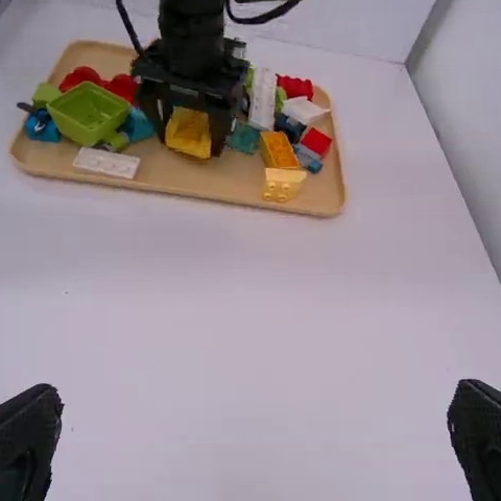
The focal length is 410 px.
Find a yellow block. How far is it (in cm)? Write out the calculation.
Pixel: (188, 129)
Opposite edges: (167, 126), (210, 137)
Size in the image = sqrt((210 - 167)**2 + (137 - 126)**2) = 44 px
Actual size ~ 4.9 cm
Depth = focal length * actual size / size in the image = 410 * 4.9 / 44 = 45.7 cm
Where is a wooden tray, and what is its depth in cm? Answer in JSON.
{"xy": [230, 177], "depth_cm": 48.5}
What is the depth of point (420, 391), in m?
0.38
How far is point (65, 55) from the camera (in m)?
0.55
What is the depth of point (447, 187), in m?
0.57
